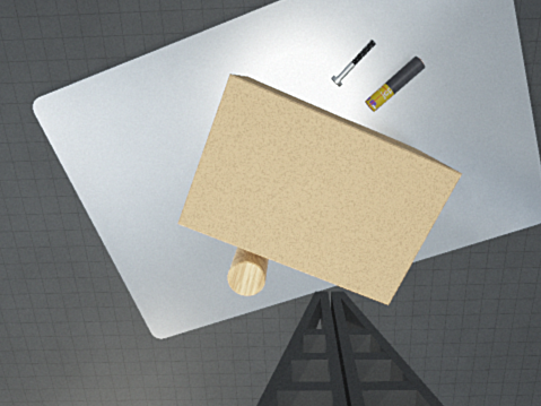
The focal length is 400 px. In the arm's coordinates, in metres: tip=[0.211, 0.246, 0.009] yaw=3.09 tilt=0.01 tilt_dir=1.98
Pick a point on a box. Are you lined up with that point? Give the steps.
Box: at (314, 190)
Spot straight below the gripper: (315, 216)
Offset right in the picture ≈ 0.000 m
Offset up in the picture ≈ 0.015 m
Picture right, in the arm's axes = (cos(yaw), sin(yaw)) = (cos(3.09), sin(3.09)) = (-0.999, 0.052)
Picture up, in the arm's axes = (-sin(yaw), cos(yaw)) = (-0.052, -0.999)
Move = offset right × picture right + offset up × picture up = 0.000 × (-0.999, 0.052) + 0.015 × (-0.052, -0.999) = (-0.001, -0.015) m
Goal = tip + move = (0.211, 0.246) + (-0.001, -0.015) = (0.210, 0.231) m
Length of the move = √((-0.001)² + (-0.015)²) = 0.015 m
Lined up (within 0.02 m)? 0.015 < 0.02, so yes
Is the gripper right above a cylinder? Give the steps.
Cylinder: at (247, 273)
Spot straight below the gripper: (315, 216)
Offset right in the picture ≈ -0.043 m
Offset up in the picture ≈ -0.046 m
Picture right, in the arm's axes = (cos(yaw), sin(yaw)) = (cos(3.09), sin(3.09)) = (-0.999, 0.052)
Picture up, in the arm's axes = (-sin(yaw), cos(yaw)) = (-0.052, -0.999)
Move = offset right × picture right + offset up × picture up = -0.043 × (-0.999, 0.052) + (-0.046) × (-0.052, -0.999) = (0.045, 0.044) m
Goal = tip + move = (0.211, 0.246) + (0.045, 0.044) = (0.256, 0.290) m
Length of the move = √(0.045² + 0.044²) = 0.063 m
Lined up (within 0.02 m)? 0.063 ≥ 0.02, so no
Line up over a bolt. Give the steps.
Bolt: at (352, 63)
Spot straight below the gripper: (315, 216)
Offset right in the picture ≈ 0.030 m
Offset up in the picture ≈ 0.081 m
Picture right, in the arm's axes = (cos(yaw), sin(yaw)) = (cos(3.09), sin(3.09)) = (-0.999, 0.052)
Picture up, in the arm's axes = (-sin(yaw), cos(yaw)) = (-0.052, -0.999)
Move = offset right × picture right + offset up × picture up = 0.030 × (-0.999, 0.052) + 0.081 × (-0.052, -0.999) = (-0.034, -0.079) m
Goal = tip + move = (0.211, 0.246) + (-0.034, -0.079) = (0.177, 0.167) m
Length of the move = √((-0.034)² + (-0.079)²) = 0.086 m
Already lined up (within 0.02 m)? 0.086 ≥ 0.02, so no
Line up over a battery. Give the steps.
Battery: at (395, 84)
Spot straight below the gripper: (315, 216)
Offset right in the picture ≈ 0.059 m
Offset up in the picture ≈ 0.067 m
Picture right, in the arm's axes = (cos(yaw), sin(yaw)) = (cos(3.09), sin(3.09)) = (-0.999, 0.052)
Picture up, in the arm's axes = (-sin(yaw), cos(yaw)) = (-0.052, -0.999)
Move = offset right × picture right + offset up × picture up = 0.059 × (-0.999, 0.052) + 0.067 × (-0.052, -0.999) = (-0.062, -0.064) m
Goal = tip + move = (0.211, 0.246) + (-0.062, -0.064) = (0.149, 0.182) m
Length of the move = √((-0.062)² + (-0.064)²) = 0.089 m
Already lined up (within 0.02 m)? 0.089 ≥ 0.02, so no
